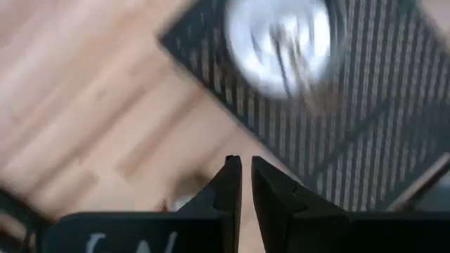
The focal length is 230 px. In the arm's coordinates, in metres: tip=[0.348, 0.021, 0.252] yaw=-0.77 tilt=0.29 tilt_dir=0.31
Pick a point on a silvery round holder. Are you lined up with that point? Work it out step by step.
Silvery round holder: pixel (286, 34)
Where the gripper would land: (211, 126)
Offset right in the picture ≈ 0.034 m
Offset up in the picture ≈ 0.076 m
Picture right, in the arm's axes = (cos(yaw), sin(yaw)) = (cos(-0.77), sin(-0.77)) = (0.718, -0.696)
Picture up, in the arm's axes = (-sin(yaw), cos(yaw)) = (0.696, 0.718)
Move = offset right · picture right + offset up · picture up = 0.034 · (0.718, -0.696) + 0.076 · (0.696, 0.718) = (0.077, 0.031) m
Goal = tip + move = (0.348, 0.021) + (0.077, 0.031) = (0.425, 0.052) m
Length of the move = √(0.077² + 0.031²) = 0.083 m
Lined up (within 0.02 m)? 0.083 ≥ 0.02, so no
